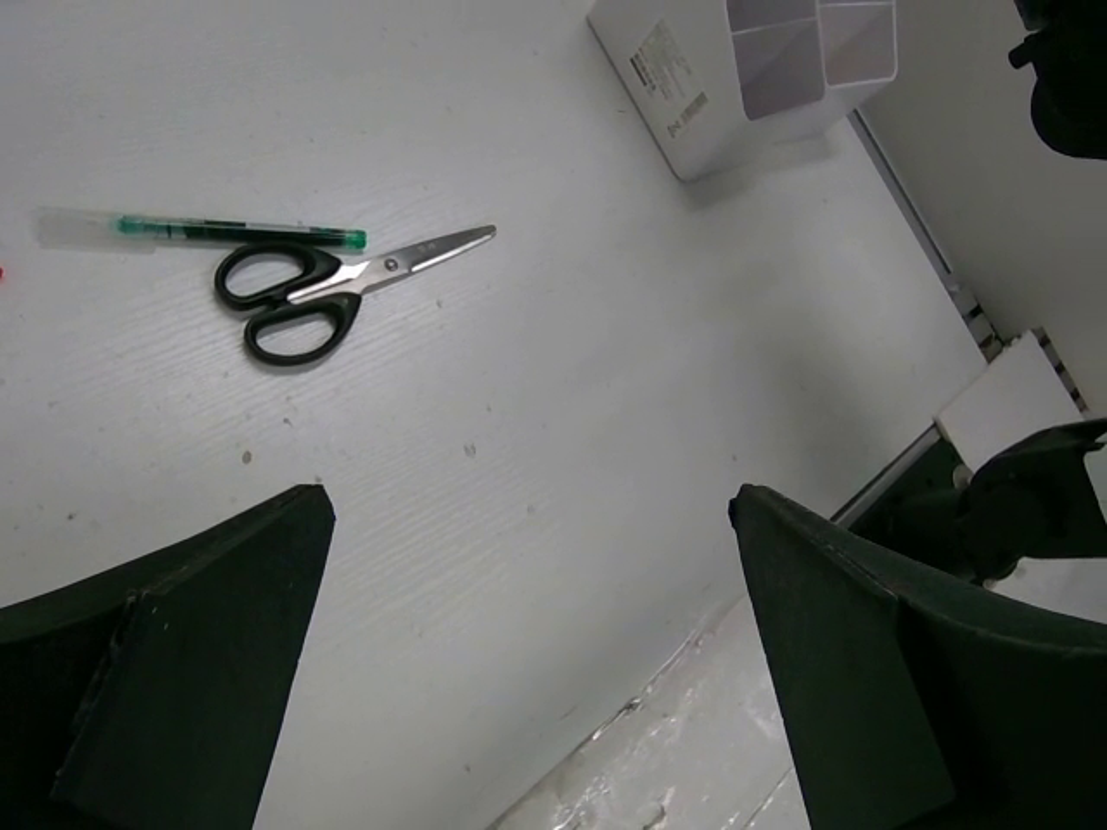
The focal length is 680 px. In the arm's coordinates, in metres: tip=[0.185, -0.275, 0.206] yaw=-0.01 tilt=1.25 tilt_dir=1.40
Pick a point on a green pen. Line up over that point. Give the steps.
Green pen: at (132, 225)
Going straight down, the gripper lands at: (365, 579)
Gap right in the picture ~ -0.122 m
Gap up in the picture ~ 0.154 m
Picture right, in the arm's axes = (cos(yaw), sin(yaw)) = (cos(-0.01), sin(-0.01)) = (1.000, -0.010)
Picture up, in the arm's axes = (-sin(yaw), cos(yaw)) = (0.010, 1.000)
Move = gap right * picture right + gap up * picture up = -0.122 * (1.000, -0.010) + 0.154 * (0.010, 1.000) = (-0.120, 0.155) m
Goal = tip + move = (0.185, -0.275) + (-0.120, 0.155) = (0.065, -0.120) m
Distance to move = sqrt((-0.120)**2 + 0.155**2) = 0.196 m
Lined up to begin with (within 0.02 m)? 0.196 >= 0.02, so no
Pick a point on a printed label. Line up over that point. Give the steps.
Printed label: at (666, 76)
Going straight down, the gripper lands at: (365, 579)
Gap right in the picture ~ 0.160 m
Gap up in the picture ~ 0.329 m
Picture right, in the arm's axes = (cos(yaw), sin(yaw)) = (cos(-0.01), sin(-0.01)) = (1.000, -0.010)
Picture up, in the arm's axes = (-sin(yaw), cos(yaw)) = (0.010, 1.000)
Move = gap right * picture right + gap up * picture up = 0.160 * (1.000, -0.010) + 0.329 * (0.010, 1.000) = (0.163, 0.327) m
Goal = tip + move = (0.185, -0.275) + (0.163, 0.327) = (0.348, 0.052) m
Distance to move = sqrt(0.163**2 + 0.327**2) = 0.365 m
Lined up to begin with (within 0.02 m)? 0.365 >= 0.02, so no
